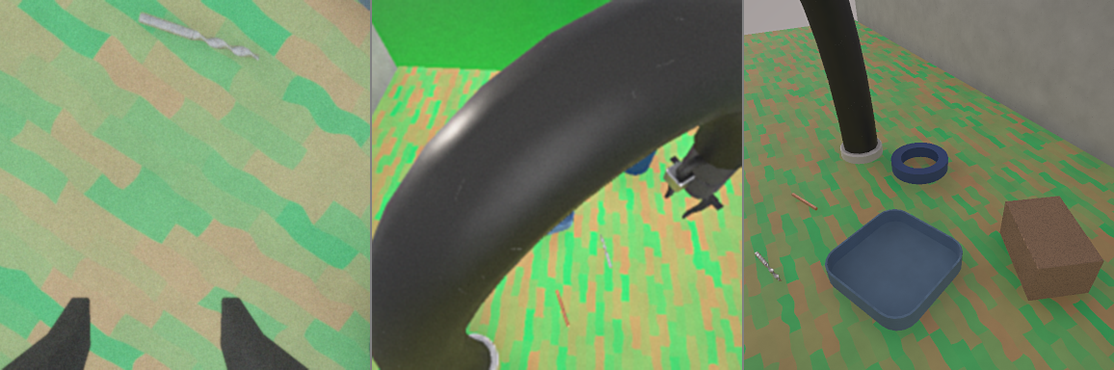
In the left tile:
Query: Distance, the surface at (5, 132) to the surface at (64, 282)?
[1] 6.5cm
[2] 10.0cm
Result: [2]
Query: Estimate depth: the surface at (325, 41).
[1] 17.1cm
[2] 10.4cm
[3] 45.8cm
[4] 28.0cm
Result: [4]
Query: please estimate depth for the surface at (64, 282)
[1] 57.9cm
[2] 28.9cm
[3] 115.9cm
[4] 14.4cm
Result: [2]
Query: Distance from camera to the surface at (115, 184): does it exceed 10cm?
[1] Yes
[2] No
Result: [1]
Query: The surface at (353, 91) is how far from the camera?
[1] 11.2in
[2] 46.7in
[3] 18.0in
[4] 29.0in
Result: [1]
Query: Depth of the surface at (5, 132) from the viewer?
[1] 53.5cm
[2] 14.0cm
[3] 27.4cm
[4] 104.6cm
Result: [3]
